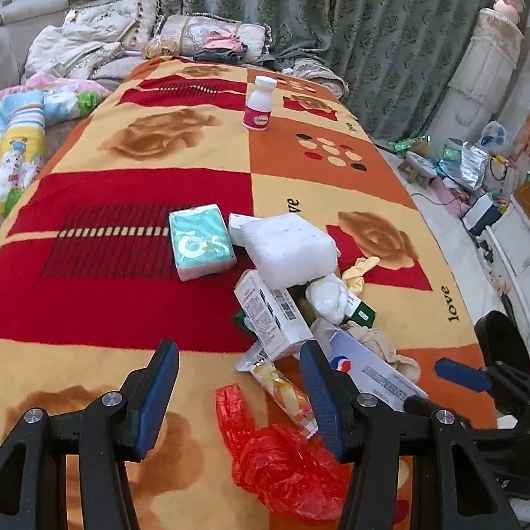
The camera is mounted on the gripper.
With the gripper opened to 0.08 meters, will the white foam block at [291, 253] fit between the fingers?
=> Yes.
For a two-finger grasp, how wide is the white carton at [281, 328] (m)?
=> 0.038 meters.
Measure the white carton at [281, 328] for me, longest side. (Unit: m)
=> 0.075 meters.
From where this photo was taken, how far away is the white carton at [281, 328] (m)?
=> 0.206 meters.
Compare the depth of the patterned blanket at [75, 293] and the white foam block at [291, 253]; which is closer to the camera?
=> The white foam block.
